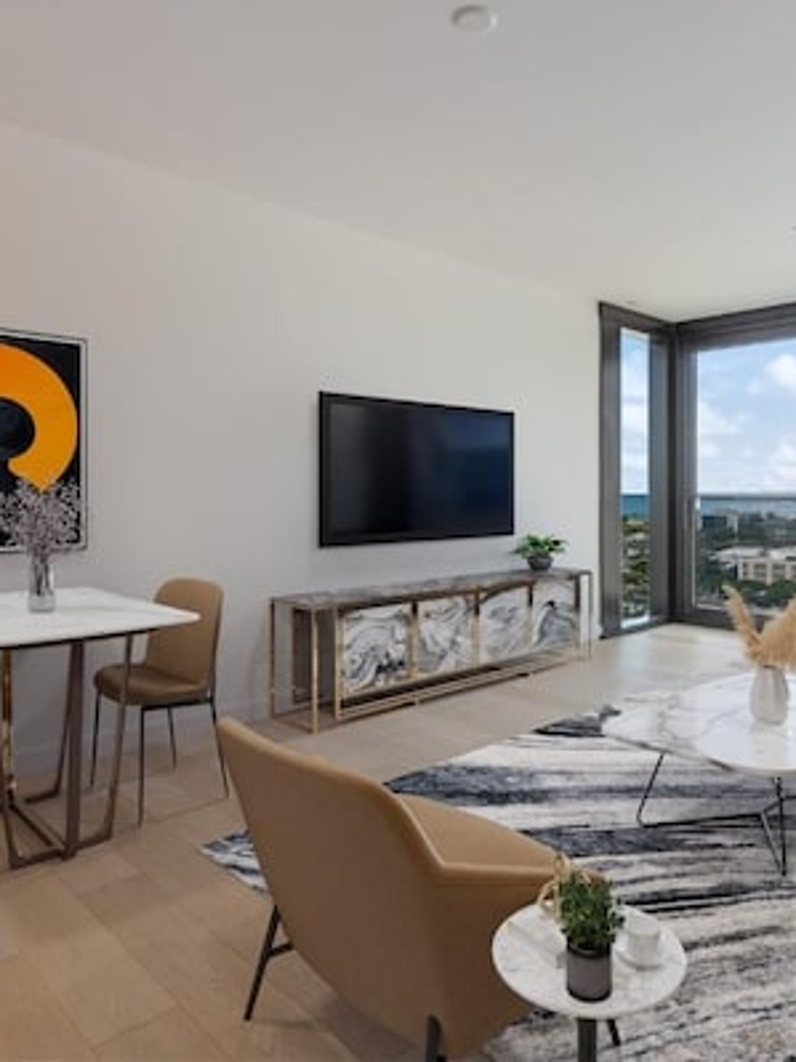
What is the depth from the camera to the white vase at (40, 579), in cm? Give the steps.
Edge pixels: (42, 554), (42, 612)
Actual size across the line of sight ≈ 21.8 cm
Apparent size = 612 - 554 = 58 px
Focal length ≈ 800 px
Depth = focal length × actual size / apparent size = 800 × 21.8 / 58 = 300.7 cm
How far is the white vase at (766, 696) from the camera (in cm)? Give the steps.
Edge pixels: (769, 667), (766, 725)
Actual size across the line of sight ≈ 22.0 cm
Apparent size = √((769 - 766)² + (725 - 667)²) = 58 px
Depth = focal length × actual size / apparent size = 800 × 22.0 / 58 = 303.4 cm
